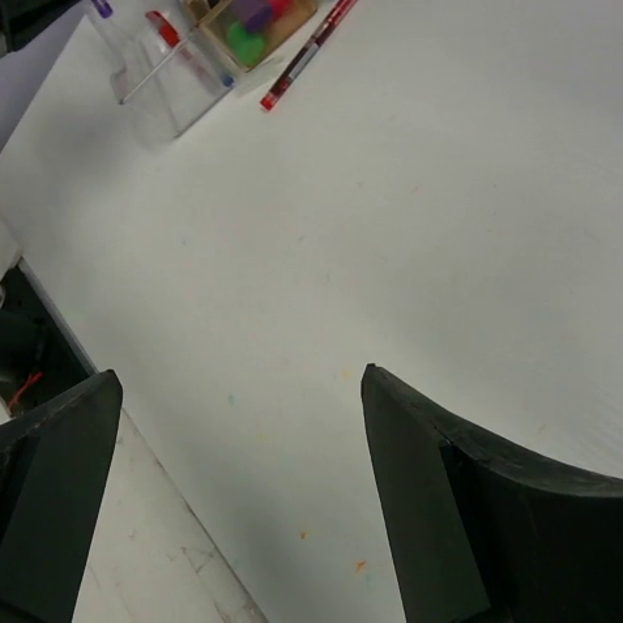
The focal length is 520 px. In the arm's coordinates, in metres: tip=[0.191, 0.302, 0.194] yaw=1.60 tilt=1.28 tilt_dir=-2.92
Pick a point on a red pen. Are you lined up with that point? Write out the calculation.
Red pen: pixel (277, 88)
Going straight down, the gripper lands at: (419, 435)
Gap right in the picture ~ -0.068 m
Gap up in the picture ~ 0.259 m
Picture right, in the arm's axes = (cos(yaw), sin(yaw)) = (cos(1.60), sin(1.60)) = (-0.029, 1.000)
Picture up, in the arm's axes = (-sin(yaw), cos(yaw)) = (-1.000, -0.029)
Move = gap right * picture right + gap up * picture up = -0.068 * (-0.029, 1.000) + 0.259 * (-1.000, -0.029) = (-0.257, -0.076) m
Target = tip + move = (0.191, 0.302) + (-0.257, -0.076) = (-0.066, 0.226) m
Length of the move = sqrt((-0.257)**2 + (-0.076)**2) = 0.268 m
Lined up (within 0.02 m)? 0.268 >= 0.02, so no
